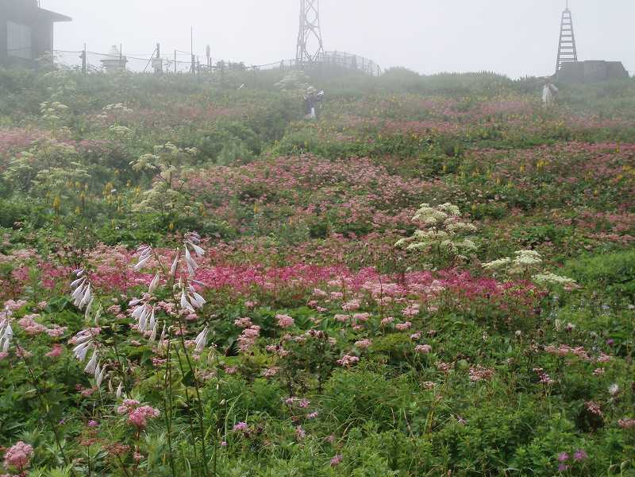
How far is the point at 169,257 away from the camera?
8.16m

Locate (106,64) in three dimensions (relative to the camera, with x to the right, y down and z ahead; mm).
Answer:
(-11698, -9627, 32219)

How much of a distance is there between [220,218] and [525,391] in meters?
8.22

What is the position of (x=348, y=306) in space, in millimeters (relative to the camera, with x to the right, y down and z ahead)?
(284, 630, 5387)

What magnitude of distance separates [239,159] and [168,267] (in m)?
9.38

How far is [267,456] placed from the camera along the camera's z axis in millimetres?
3678

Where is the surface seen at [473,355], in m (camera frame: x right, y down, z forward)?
(1.45, 1.09, 5.39)

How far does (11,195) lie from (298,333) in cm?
947

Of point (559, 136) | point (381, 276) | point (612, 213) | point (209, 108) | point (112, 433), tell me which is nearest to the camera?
point (112, 433)

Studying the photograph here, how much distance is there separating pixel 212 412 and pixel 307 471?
1.03m

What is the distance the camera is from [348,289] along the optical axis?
6789mm

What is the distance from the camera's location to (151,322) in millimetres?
2744

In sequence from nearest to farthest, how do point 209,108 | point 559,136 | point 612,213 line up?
point 612,213, point 559,136, point 209,108

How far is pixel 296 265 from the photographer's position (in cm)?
830

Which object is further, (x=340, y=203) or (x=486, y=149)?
(x=486, y=149)

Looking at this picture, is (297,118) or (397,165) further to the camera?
(297,118)

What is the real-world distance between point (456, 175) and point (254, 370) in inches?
479

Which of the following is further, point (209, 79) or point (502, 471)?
point (209, 79)

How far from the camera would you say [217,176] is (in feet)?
47.0

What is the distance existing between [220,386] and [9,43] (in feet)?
109

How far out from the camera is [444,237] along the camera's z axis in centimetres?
998

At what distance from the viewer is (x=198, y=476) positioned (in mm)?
3180

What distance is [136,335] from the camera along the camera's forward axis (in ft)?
18.1
